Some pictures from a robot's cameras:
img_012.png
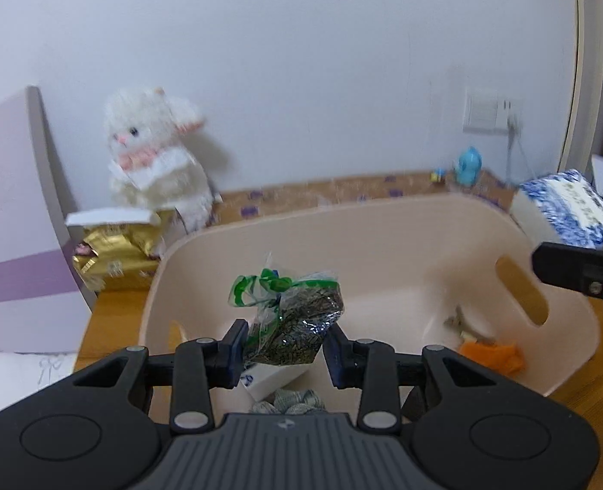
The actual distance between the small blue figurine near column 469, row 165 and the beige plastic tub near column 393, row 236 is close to thirteen inches.
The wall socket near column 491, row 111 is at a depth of twenty-one inches.
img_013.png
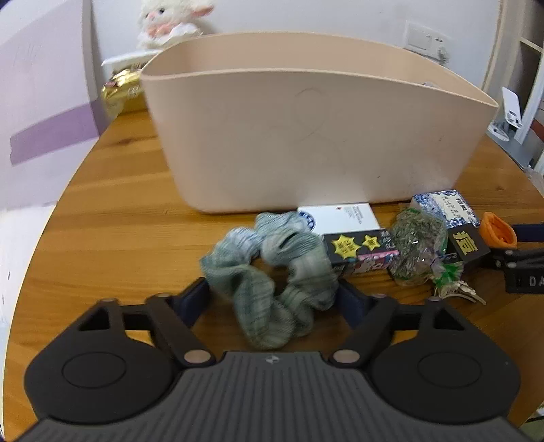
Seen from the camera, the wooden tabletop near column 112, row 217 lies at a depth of eight inches.
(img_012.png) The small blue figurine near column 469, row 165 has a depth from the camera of twenty inches.
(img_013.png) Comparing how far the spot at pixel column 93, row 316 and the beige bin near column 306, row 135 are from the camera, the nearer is the spot at pixel column 93, row 316.
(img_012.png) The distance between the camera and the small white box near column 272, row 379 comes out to ten inches.
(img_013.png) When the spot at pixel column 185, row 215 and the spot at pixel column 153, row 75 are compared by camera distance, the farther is the spot at pixel column 185, row 215.
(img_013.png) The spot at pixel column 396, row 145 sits six inches from the camera.
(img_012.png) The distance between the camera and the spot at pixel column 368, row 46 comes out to seventeen inches.
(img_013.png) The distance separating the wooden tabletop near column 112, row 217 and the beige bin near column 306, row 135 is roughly seven inches.
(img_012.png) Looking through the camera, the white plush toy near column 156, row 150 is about fifteen inches away.
